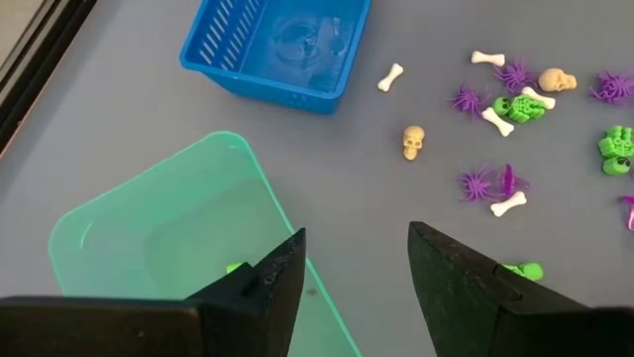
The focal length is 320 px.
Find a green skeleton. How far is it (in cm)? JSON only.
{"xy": [520, 108], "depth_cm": 23.4}
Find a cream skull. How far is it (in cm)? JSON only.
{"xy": [414, 133], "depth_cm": 23.4}
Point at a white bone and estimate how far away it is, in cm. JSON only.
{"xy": [516, 201], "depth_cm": 22.4}
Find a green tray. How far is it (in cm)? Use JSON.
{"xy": [144, 244], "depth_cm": 24.0}
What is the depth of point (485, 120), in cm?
24.3
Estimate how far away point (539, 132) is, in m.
0.238
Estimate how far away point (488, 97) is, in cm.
24.7
